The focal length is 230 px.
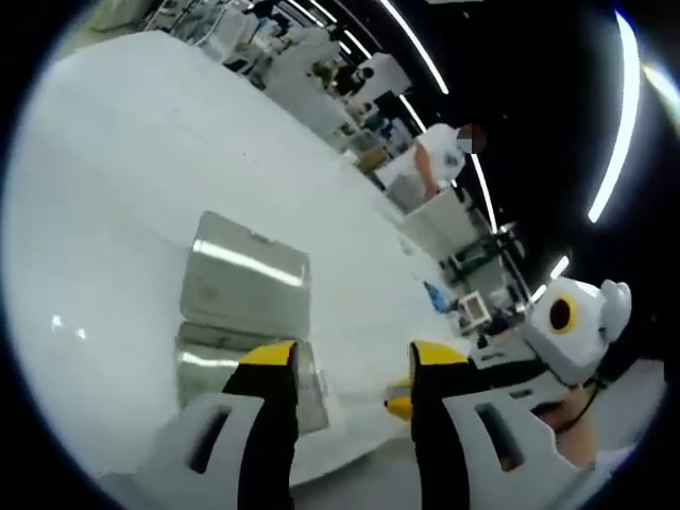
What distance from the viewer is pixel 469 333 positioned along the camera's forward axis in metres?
1.146

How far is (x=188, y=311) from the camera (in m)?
0.170

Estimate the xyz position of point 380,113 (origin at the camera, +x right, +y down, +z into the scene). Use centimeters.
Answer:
(55.0, -233.4, 342.6)

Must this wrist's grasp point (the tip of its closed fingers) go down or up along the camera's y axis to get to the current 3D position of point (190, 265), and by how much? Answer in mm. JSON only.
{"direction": "up", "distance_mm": 32}

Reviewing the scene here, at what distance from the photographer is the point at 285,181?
540mm

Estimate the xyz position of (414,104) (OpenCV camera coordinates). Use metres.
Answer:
(1.532, -3.327, 4.370)

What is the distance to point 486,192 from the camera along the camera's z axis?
14.961 feet

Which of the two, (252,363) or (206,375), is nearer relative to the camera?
(252,363)

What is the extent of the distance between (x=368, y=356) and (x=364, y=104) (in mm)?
4160

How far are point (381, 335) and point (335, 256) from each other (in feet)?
0.711

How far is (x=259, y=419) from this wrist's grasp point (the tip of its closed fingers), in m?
0.078

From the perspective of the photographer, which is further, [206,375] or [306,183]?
[306,183]

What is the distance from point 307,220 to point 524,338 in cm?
47.8

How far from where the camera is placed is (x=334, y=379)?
1.024 feet

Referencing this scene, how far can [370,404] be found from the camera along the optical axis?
13.07 inches

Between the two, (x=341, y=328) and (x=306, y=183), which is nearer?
(x=341, y=328)

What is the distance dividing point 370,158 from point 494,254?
2089mm

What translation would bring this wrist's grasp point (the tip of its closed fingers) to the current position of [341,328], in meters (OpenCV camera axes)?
(-0.012, 0.102, 0.278)

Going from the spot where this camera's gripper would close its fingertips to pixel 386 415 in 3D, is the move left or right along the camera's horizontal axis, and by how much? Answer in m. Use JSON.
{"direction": "right", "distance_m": 0.073}

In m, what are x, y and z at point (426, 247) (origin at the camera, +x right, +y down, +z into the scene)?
(0.515, -0.001, 1.450)

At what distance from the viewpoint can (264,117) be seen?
0.663m

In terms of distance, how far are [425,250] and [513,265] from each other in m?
4.559

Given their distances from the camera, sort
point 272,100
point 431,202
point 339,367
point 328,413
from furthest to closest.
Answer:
point 431,202, point 272,100, point 339,367, point 328,413

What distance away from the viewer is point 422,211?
1143mm

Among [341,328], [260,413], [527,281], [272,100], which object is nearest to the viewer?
[260,413]

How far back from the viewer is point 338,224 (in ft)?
2.117

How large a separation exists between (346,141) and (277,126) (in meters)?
2.143
